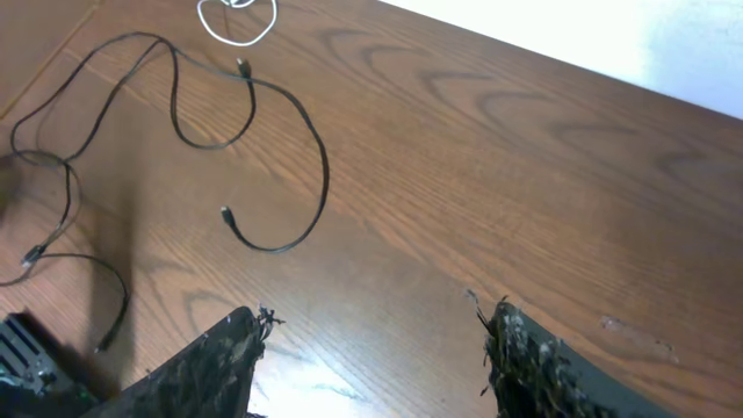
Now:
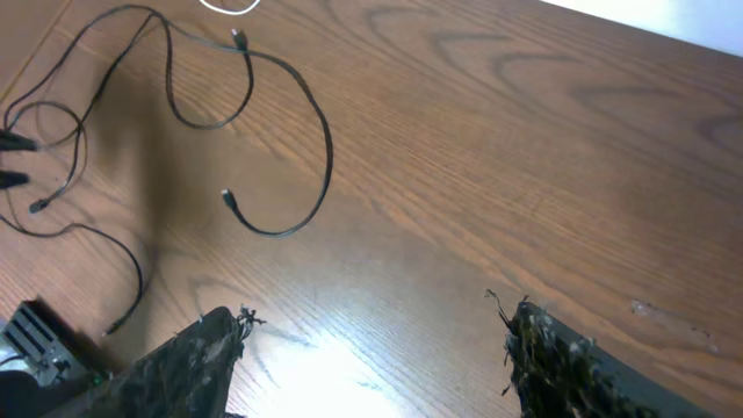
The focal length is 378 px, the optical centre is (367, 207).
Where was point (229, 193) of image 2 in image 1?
[228, 210]
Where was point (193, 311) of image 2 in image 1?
[186, 324]
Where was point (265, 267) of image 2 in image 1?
[260, 282]
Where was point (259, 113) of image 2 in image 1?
[260, 136]
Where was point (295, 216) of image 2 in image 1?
[291, 234]
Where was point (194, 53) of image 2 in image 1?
[199, 79]
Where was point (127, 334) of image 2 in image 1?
[116, 346]
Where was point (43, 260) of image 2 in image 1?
[34, 272]
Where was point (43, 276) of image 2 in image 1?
[32, 288]
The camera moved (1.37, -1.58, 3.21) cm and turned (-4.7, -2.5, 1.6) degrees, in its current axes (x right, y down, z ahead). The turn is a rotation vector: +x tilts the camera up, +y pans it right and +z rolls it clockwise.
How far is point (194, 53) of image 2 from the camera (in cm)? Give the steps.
In image 1: (199, 79)
Lens distortion: small
Without the rotation = (199, 79) rotated by (4.7, 2.5, -1.6) degrees = (210, 51)
Disparity in x = 210 − 194 = 16 px
Pixels from centre = 210 − 367 = -157 px
Depth = (focal length × move right − pixels from centre × move ahead) ÷ disparity = (378 × 1.37 − (-157) × 3.21) ÷ 16 = (517.86 − (-503.97)) ÷ 16 = 1021.83 ÷ 16 = 63.9 cm
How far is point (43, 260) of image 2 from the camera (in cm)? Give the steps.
In image 1: (34, 272)
Lens distortion: small
Without the rotation = (34, 272) rotated by (4.7, 2.5, -1.6) degrees = (67, 247)
Disparity in x = 67 − 43 = 24 px
Pixels from centre = 67 − 367 = -300 px
Depth = (focal length × move right − pixels from centre × move ahead) ÷ disparity = (378 × 1.37 − (-300) × 3.21) ÷ 24 = (517.86 − (-963)) ÷ 24 = 1480.86 ÷ 24 = 61.7 cm
